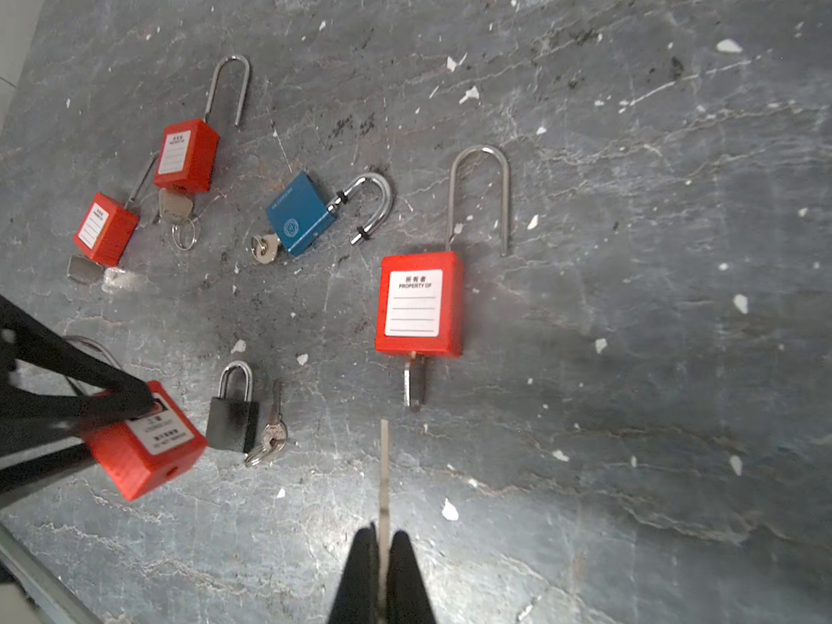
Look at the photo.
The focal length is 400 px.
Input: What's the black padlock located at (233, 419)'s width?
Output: 3.1 cm
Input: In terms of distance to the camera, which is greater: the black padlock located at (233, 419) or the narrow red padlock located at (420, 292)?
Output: the black padlock
